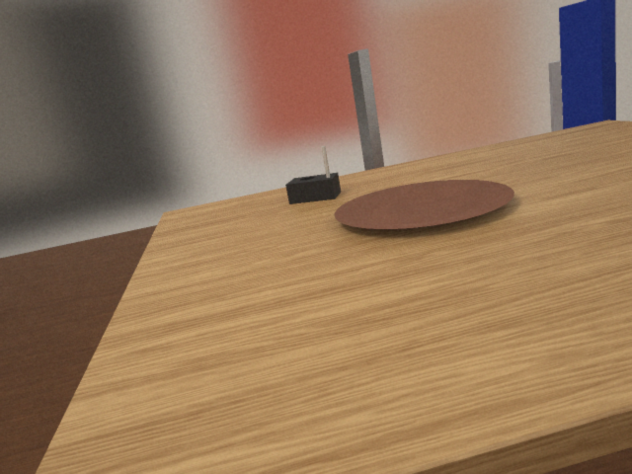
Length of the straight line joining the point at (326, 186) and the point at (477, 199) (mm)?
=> 293mm
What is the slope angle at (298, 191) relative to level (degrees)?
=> 90 deg
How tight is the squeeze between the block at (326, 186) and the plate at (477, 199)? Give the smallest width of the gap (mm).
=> 88mm
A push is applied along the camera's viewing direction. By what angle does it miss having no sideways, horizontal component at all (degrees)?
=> 74 deg
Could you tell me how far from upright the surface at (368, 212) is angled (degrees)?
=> 75 deg
